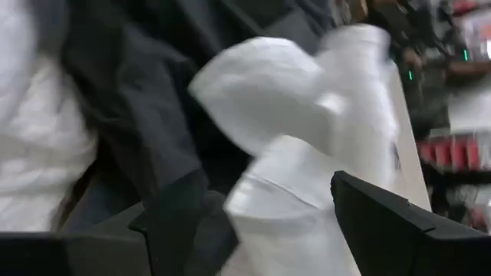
The white garment at (48, 144): left or right of the hand?
Answer:
Left, no doubt.
How far does the TCP still need to travel forward to reach the level of the white garment at (48, 144)? Roughly is fine.
Answer:
About 5cm.
